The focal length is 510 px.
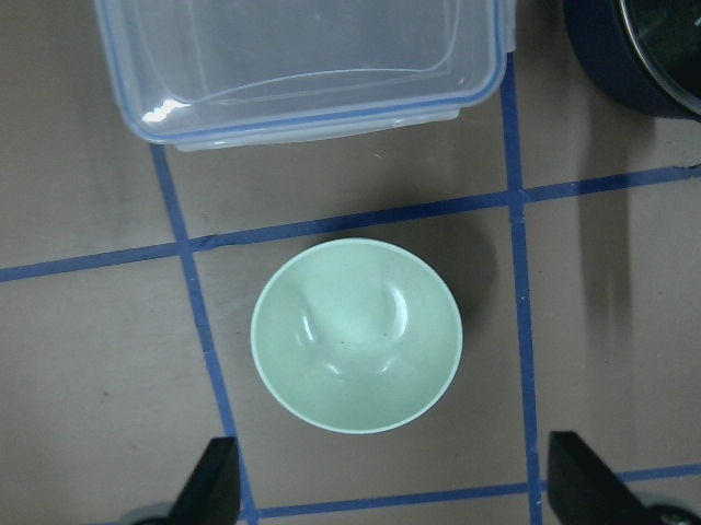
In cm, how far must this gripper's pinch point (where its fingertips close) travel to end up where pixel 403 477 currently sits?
28.4

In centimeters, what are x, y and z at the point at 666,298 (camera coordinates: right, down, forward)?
(22.3, 2.5, 36.1)

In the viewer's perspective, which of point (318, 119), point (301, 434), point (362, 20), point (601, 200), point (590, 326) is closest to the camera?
point (318, 119)

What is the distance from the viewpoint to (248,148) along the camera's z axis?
348 mm

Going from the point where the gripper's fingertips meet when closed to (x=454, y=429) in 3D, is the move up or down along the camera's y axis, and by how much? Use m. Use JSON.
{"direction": "down", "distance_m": 0.074}

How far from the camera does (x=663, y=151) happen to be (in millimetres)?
333

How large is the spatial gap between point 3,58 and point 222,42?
0.496 feet

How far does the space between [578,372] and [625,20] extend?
24.9cm

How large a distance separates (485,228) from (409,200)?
0.057 meters

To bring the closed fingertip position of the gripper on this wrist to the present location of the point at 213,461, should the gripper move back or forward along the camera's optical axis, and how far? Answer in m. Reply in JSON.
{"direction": "back", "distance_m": 0.031}

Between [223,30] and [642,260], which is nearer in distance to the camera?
[223,30]

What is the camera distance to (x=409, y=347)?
0.367m

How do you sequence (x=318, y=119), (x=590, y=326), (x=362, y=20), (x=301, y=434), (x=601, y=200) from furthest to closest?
(x=301, y=434) > (x=590, y=326) > (x=601, y=200) > (x=362, y=20) > (x=318, y=119)

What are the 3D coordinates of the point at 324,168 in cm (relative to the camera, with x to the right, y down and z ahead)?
(-1.9, -6.4, 34.9)

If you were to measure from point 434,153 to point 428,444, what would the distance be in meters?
0.228

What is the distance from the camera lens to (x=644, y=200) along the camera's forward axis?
0.343 meters

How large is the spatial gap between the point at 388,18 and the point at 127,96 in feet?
0.535

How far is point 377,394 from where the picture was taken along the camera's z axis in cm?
36.5

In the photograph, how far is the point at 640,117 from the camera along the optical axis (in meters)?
0.327

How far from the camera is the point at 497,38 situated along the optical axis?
0.841ft

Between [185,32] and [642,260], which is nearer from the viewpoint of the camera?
[185,32]

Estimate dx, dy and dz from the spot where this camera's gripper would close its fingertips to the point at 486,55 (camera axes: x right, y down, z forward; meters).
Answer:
(0.056, -0.163, 0.098)

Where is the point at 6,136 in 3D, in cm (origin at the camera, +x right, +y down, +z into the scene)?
(-24.2, -8.8, 35.3)

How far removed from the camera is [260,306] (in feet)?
1.051

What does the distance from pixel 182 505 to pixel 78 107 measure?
1.051 ft

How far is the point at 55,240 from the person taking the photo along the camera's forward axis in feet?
1.225

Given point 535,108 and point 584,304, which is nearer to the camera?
point 535,108
